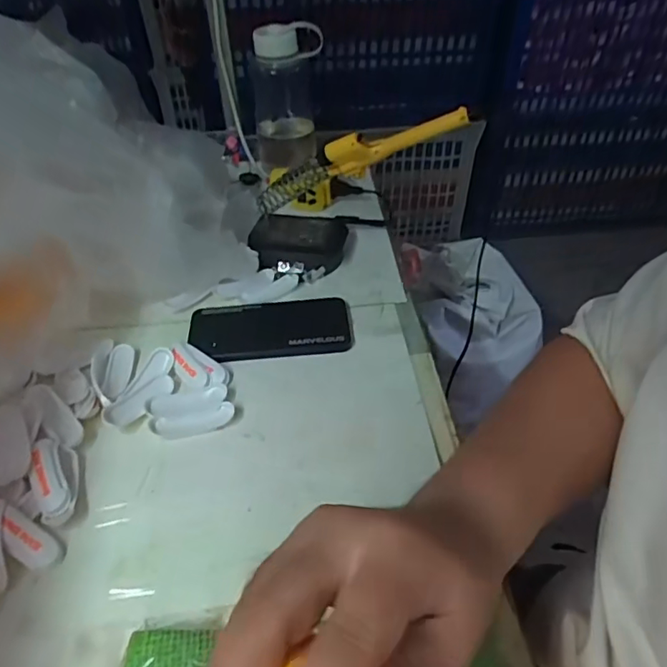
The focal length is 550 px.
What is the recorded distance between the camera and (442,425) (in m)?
0.476

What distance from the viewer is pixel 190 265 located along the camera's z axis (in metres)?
0.563

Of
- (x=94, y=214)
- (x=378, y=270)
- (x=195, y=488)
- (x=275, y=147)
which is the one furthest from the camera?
(x=275, y=147)

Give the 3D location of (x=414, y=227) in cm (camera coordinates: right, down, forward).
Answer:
(24.5, -32.1, 167.7)

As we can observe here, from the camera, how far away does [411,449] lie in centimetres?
46.6

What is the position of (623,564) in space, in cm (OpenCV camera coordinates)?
(15.0, 12.0, 28.8)

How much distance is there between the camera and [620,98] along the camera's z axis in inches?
60.78

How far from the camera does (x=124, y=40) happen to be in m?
1.761

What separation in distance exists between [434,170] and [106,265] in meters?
1.164

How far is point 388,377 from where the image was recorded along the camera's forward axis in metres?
0.512

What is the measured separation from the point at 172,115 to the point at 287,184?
146.8 centimetres

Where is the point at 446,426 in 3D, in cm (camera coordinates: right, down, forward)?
(9.7, 8.0, 47.5)

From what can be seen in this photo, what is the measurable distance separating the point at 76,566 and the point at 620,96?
171.5 cm

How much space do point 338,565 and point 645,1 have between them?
5.633 feet

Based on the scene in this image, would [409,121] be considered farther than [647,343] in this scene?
Yes

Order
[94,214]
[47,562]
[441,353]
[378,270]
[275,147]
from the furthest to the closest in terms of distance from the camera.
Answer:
[441,353], [275,147], [378,270], [94,214], [47,562]

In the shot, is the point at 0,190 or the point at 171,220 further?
the point at 171,220

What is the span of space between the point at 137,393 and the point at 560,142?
1.472 meters

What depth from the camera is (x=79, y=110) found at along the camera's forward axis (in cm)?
42.5

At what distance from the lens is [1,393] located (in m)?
0.431

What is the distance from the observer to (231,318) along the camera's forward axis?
0.569 meters

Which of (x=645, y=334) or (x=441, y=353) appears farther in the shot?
(x=441, y=353)

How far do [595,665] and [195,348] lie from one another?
38.7cm
